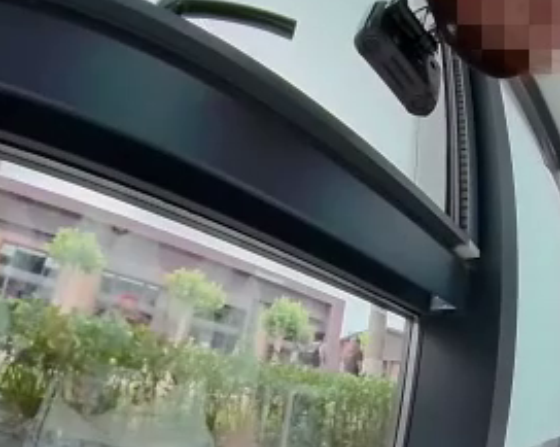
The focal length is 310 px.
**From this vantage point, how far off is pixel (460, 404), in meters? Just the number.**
0.294

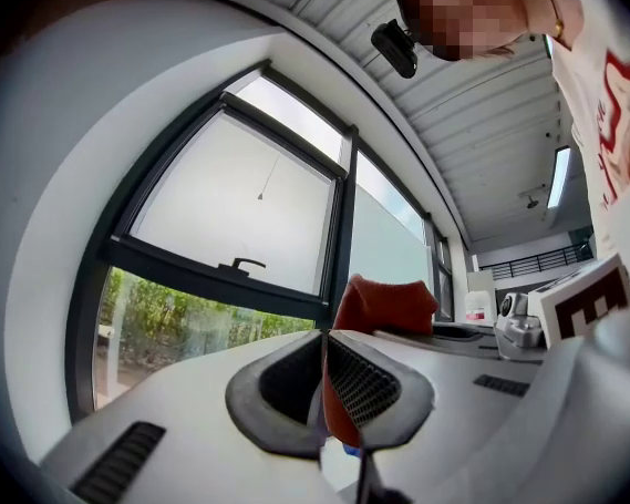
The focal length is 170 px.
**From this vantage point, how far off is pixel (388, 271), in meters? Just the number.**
1.251

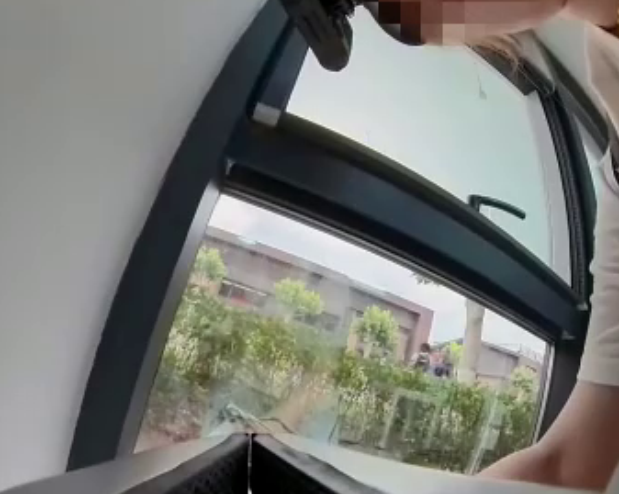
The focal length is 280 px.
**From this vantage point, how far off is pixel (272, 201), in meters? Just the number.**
0.405

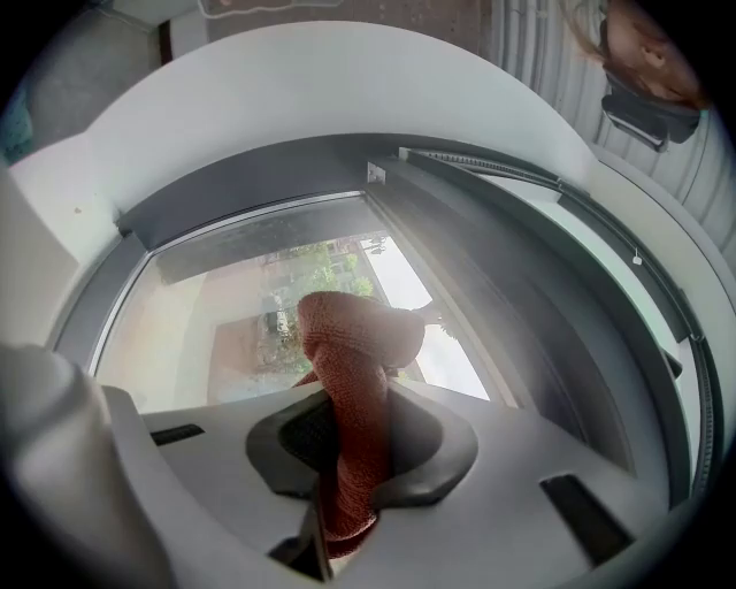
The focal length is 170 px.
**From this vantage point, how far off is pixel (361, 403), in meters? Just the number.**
0.074

